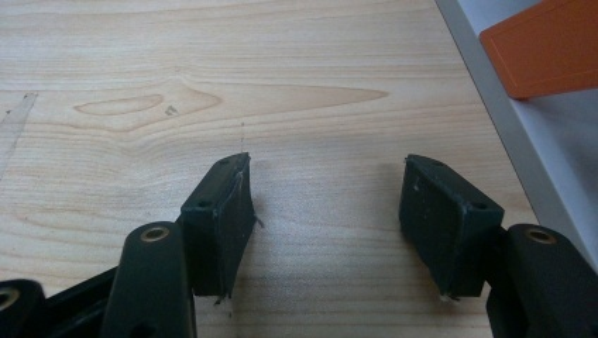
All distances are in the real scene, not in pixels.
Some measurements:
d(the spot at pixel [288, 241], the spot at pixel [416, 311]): 5cm
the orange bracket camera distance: 10cm
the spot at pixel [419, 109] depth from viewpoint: 13cm
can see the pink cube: 0
